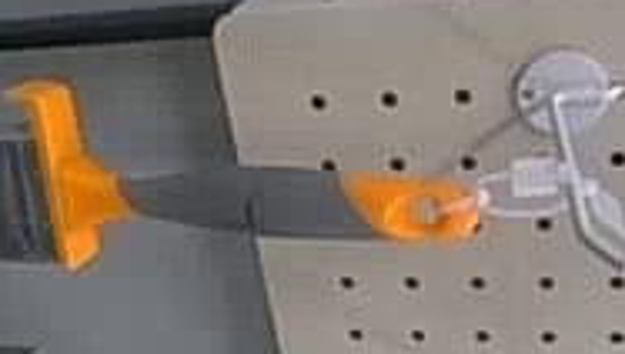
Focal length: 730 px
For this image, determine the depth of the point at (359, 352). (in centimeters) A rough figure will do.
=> 35 cm.
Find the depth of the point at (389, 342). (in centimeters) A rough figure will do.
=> 34 cm.
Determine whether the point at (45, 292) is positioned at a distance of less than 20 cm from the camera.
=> No.
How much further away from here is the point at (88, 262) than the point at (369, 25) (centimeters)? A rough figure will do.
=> 14 cm.
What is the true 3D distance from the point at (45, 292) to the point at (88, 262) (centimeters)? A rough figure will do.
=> 4 cm.
